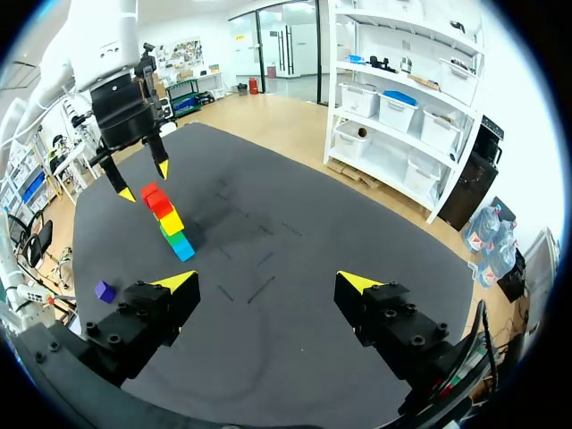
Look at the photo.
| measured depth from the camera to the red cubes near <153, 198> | 0.249 meters |
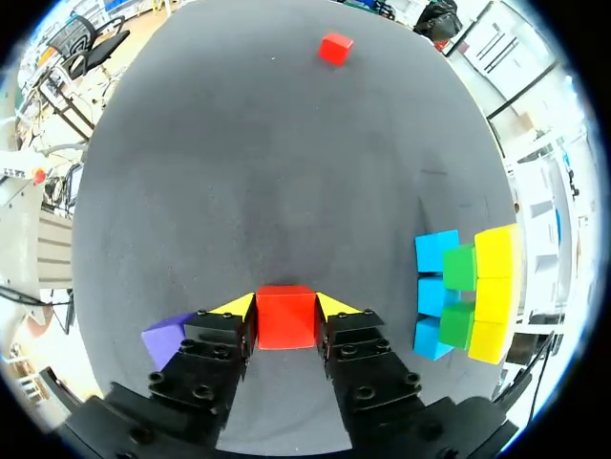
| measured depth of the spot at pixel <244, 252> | 0.125 meters |
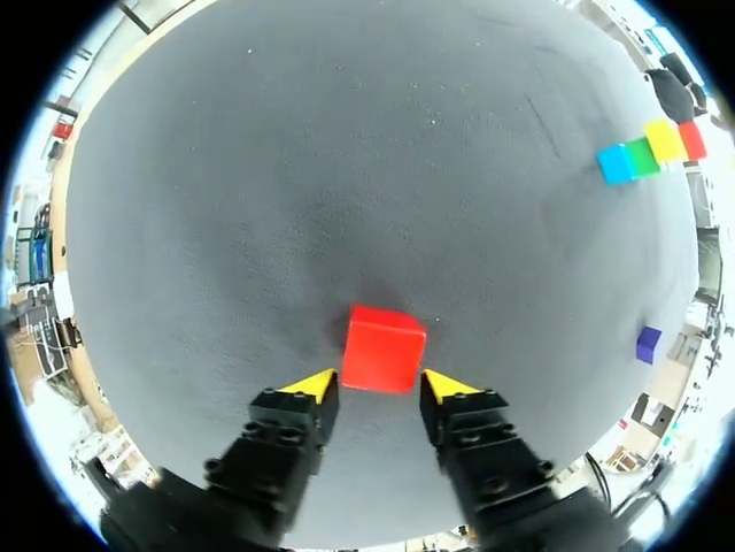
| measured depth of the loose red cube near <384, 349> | 0.091 meters |
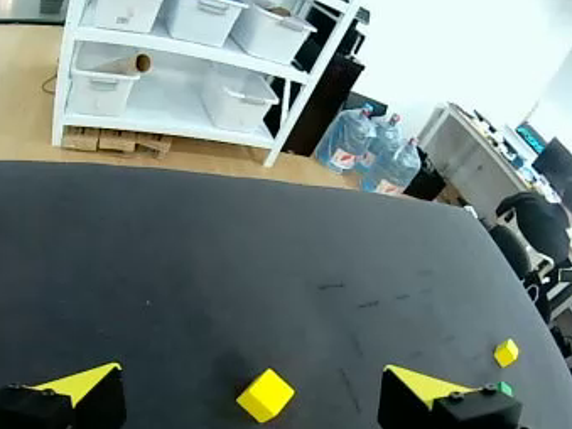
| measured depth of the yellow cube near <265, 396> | 0.250 meters |
